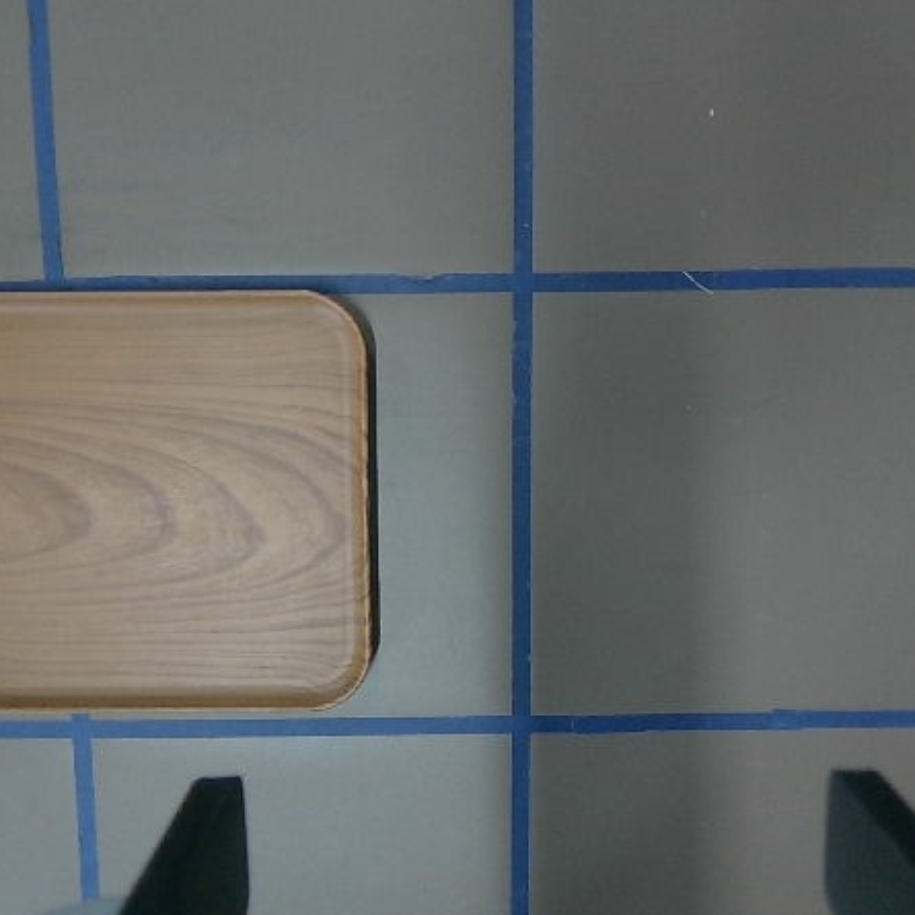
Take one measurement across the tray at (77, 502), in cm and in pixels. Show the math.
Actual size ≈ 22.5 cm
Edges: (83, 293), (83, 708)
Size in the image = 708 - 293 = 415 px
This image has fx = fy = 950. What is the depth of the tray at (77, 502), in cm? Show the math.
Distance from the camera = focal length · actual size / size in the image = 950 · 22.5 / 415 = 51.5 cm
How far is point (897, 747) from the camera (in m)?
0.53
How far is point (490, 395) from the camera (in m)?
0.50
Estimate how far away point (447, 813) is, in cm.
53.3
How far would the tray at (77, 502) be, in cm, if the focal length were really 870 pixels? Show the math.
Distance from the camera = focal length · actual size / size in the image = 870 · 22.5 / 415 = 47.2 cm
